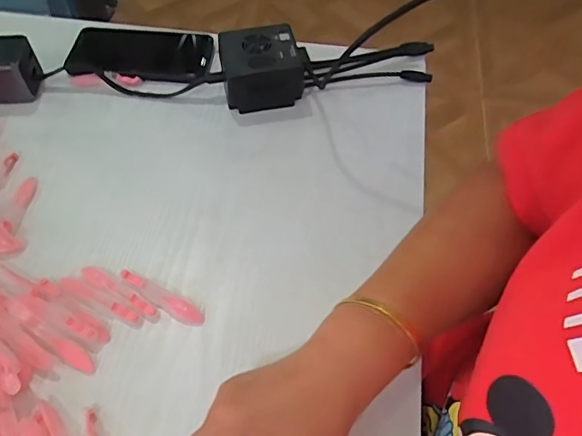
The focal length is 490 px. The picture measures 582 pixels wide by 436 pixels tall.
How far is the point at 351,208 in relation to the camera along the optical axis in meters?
0.442

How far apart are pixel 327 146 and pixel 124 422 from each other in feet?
0.973

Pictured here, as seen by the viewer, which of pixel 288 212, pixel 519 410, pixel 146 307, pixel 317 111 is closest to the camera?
pixel 519 410

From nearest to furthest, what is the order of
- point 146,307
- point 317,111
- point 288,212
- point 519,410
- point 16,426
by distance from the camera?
point 519,410 < point 16,426 < point 146,307 < point 288,212 < point 317,111

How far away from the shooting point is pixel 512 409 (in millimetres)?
258

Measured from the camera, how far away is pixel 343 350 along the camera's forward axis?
11.31 inches

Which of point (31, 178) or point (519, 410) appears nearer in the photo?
point (519, 410)

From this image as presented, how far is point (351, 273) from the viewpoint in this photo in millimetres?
408

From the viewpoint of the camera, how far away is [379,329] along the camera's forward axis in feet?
0.972

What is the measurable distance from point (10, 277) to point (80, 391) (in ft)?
0.370

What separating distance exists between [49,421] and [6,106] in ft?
1.111

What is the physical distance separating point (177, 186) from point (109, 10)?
1.643m

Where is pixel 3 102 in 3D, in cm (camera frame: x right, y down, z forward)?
(-30.3, -12.3, 49.6)

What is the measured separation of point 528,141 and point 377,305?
0.138 meters

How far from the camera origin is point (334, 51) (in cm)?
56.6

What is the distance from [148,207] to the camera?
1.446 feet

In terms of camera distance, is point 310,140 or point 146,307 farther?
point 310,140

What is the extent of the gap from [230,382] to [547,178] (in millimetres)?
226

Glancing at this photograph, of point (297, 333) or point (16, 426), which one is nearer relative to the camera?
point (16, 426)

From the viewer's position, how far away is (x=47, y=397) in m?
0.341

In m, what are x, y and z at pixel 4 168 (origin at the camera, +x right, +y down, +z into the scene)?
(-0.272, -0.047, 0.448)

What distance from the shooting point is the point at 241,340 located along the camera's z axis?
0.374 m

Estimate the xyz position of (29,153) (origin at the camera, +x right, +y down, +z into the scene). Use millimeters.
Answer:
(-256, -63, 463)
